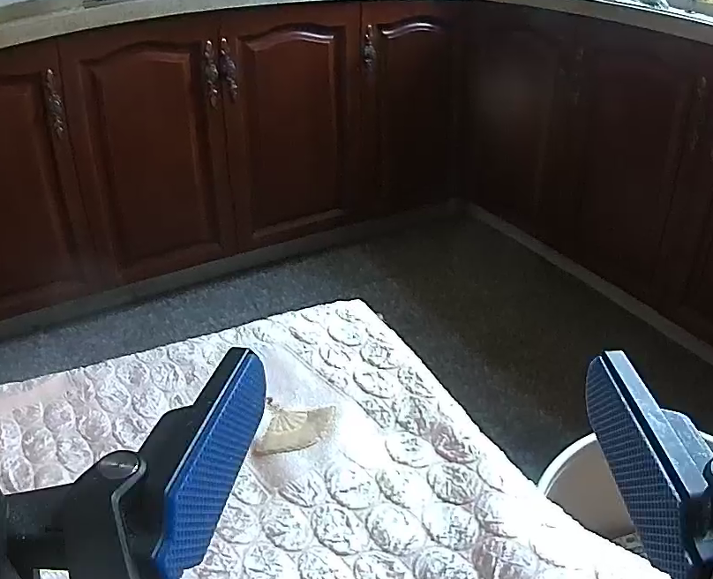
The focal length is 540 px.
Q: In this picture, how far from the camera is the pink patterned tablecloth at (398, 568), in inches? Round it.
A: 12 inches.
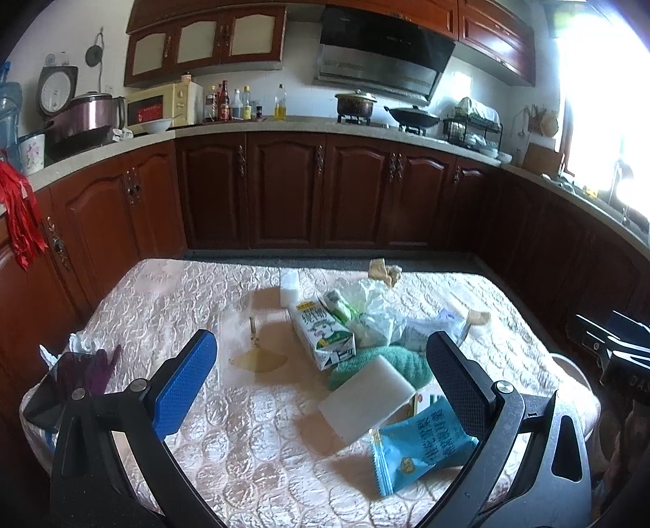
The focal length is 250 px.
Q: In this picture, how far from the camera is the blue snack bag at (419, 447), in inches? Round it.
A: 7 inches.
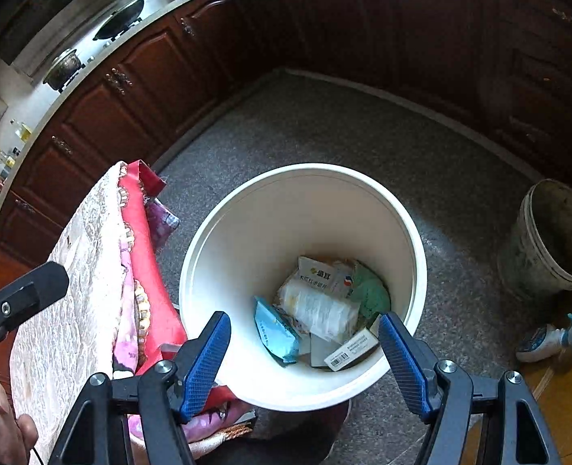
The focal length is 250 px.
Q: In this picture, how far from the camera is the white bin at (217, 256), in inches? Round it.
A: 13 inches.
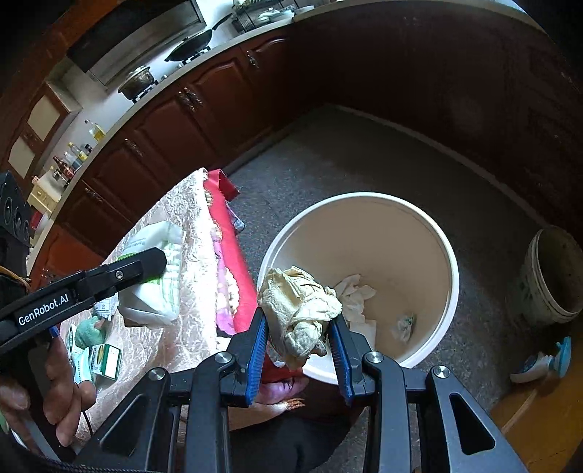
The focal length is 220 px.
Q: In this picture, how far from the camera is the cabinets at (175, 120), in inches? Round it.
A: 39 inches.
